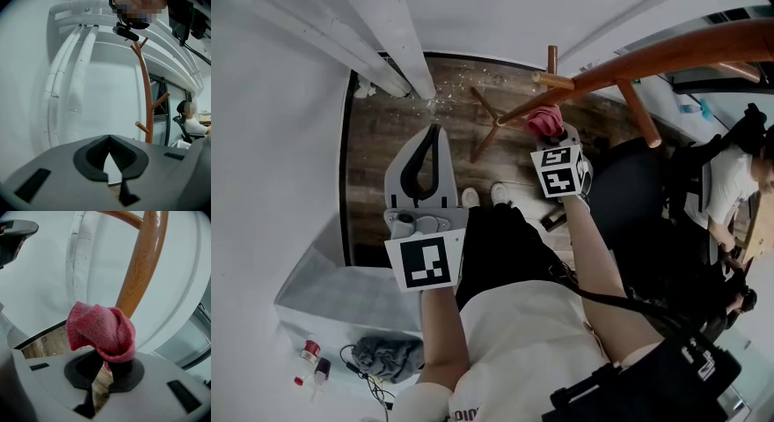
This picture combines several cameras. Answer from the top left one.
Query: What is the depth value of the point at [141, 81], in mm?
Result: about 601 mm
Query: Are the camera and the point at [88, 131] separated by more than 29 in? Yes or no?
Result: no
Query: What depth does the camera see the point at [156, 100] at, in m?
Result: about 1.173 m
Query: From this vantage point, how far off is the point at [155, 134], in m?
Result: about 0.998 m
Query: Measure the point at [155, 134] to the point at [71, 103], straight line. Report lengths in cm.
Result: about 153.2 cm
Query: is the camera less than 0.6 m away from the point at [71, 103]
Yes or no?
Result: yes
